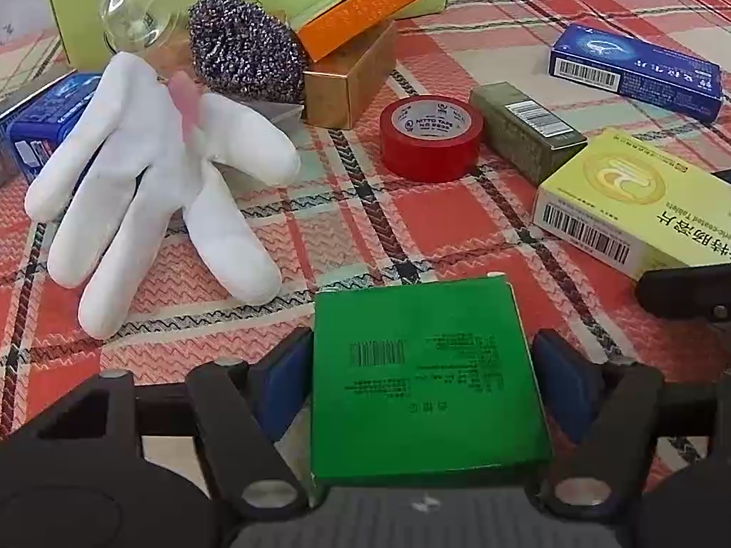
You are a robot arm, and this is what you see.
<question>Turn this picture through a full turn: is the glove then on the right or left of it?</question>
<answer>left</answer>
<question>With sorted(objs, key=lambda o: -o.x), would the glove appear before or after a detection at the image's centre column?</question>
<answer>after</answer>
